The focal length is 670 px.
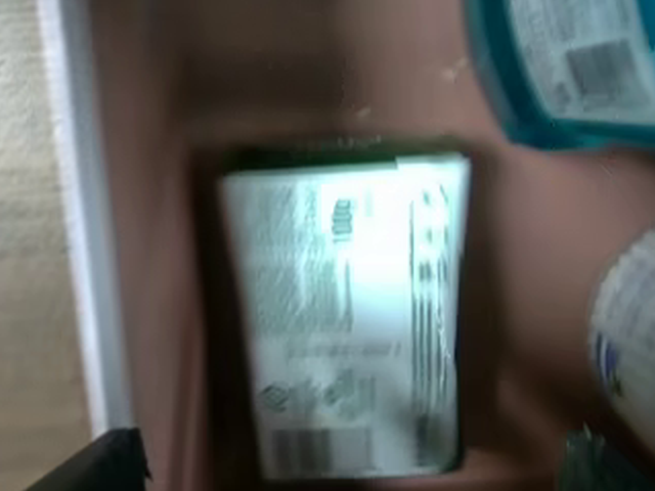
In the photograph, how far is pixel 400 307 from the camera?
0.534 ft

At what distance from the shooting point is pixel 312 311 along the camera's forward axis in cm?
16.3

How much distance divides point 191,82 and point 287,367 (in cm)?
8.0

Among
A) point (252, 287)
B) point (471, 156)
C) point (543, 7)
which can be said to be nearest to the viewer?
point (543, 7)

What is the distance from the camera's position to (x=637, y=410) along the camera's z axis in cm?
16.3

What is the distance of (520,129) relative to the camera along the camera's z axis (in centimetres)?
16.8

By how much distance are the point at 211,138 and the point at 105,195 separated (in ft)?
0.288

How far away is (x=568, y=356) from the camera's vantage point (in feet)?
0.652

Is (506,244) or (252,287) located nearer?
(252,287)

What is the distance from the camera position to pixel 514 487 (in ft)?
0.669

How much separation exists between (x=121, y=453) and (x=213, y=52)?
0.121 metres

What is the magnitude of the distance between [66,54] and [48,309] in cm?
12.1

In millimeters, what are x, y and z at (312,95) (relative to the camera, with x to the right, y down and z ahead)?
(-4, -41, 182)

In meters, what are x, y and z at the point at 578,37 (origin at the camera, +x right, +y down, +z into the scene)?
(0.043, -0.035, 0.110)

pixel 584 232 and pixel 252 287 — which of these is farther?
pixel 584 232

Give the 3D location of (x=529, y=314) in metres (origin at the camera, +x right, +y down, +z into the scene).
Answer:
(0.060, 0.020, 0.196)

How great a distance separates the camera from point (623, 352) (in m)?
0.171

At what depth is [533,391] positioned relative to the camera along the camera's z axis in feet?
0.658

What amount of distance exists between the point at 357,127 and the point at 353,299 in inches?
2.00

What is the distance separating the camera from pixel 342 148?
0.185 m

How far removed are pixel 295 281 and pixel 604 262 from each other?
0.312 ft

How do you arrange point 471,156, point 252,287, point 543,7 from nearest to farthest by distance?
1. point 543,7
2. point 252,287
3. point 471,156
